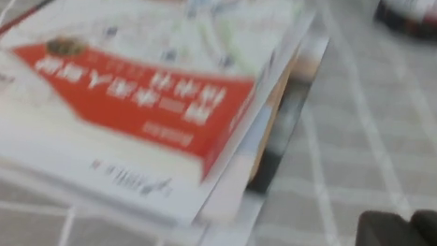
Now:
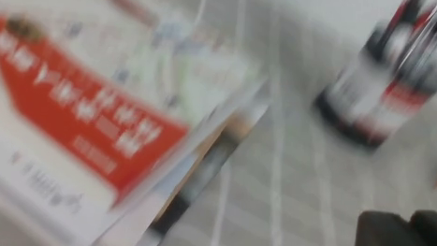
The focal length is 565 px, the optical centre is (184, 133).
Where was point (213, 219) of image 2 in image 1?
[310, 163]
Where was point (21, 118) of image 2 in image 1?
[86, 126]
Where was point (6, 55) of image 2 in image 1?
[55, 75]
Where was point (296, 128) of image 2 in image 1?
[365, 49]
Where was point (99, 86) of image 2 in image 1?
[151, 71]
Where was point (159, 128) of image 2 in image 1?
[223, 89]
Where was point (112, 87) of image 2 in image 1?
[164, 68]
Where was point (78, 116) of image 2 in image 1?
[140, 104]
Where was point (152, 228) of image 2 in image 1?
[250, 190]
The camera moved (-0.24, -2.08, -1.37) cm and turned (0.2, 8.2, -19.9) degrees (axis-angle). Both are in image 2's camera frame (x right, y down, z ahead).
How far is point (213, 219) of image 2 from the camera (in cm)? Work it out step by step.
Same point in image 1: (310, 163)
Lens distortion: small
With the camera's turn undone = (310, 163) rotated by (-0.2, -8.2, 19.9) degrees = (211, 191)
Shift in y = 191 - 219 = -28 px
Pixels from centre = 191 - 133 = 58 px
Depth = (focal length * move down - pixels from centre * move ahead) / shift = (565 * (-2.08) - 58 * (-1.37)) / (-28) = (-1175.2 - (-79.46)) / (-28) = -1095.74 / (-28) = 39.1 cm
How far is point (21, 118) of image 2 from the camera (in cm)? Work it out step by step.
Same point in image 1: (86, 126)
Lens distortion: small
With the camera's turn undone = (86, 126) rotated by (-0.2, -8.2, 19.9) degrees = (10, 79)
Shift in y = 79 - 118 = -39 px
Pixels from centre = 79 - 133 = -54 px
Depth = (focal length * move down - pixels from centre * move ahead) / shift = (565 * (-2.08) - (-54) * (-1.37)) / (-39) = (-1175.2 - 73.98) / (-39) = -1249.18 / (-39) = 32.0 cm
